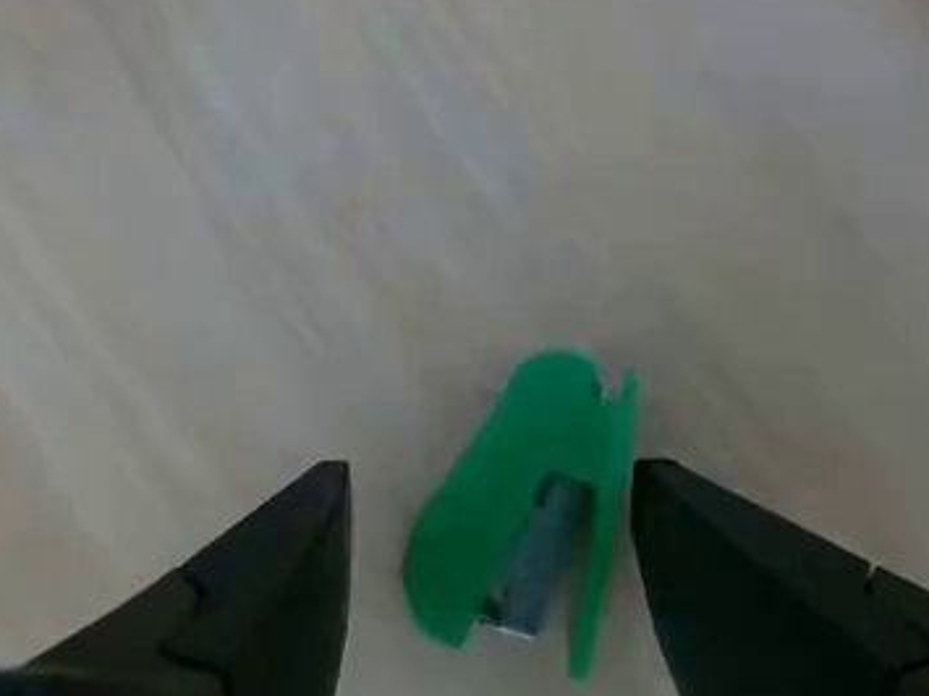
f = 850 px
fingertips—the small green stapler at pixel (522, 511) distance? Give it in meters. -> approx 0.005 meters
